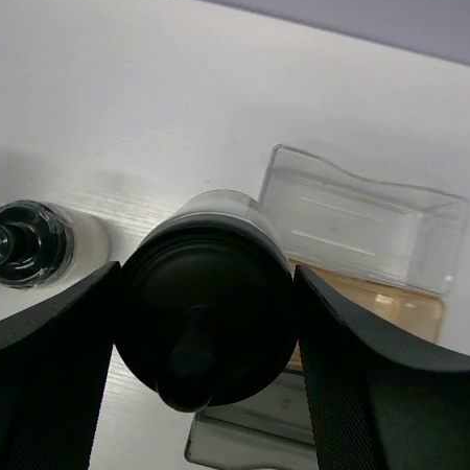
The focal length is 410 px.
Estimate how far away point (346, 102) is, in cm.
38.0
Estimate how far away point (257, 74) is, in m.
0.38
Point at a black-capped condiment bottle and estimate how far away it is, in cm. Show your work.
Position in the image: (30, 244)
Edge pixels: (38, 202), (38, 286)
Span in pixels = 286 − 202 = 84 px
Real span ≈ 5.5 cm
Depth = focal length × real span / span in pixels = 410 × 5.5 / 84 = 26.8 cm
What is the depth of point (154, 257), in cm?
12.5
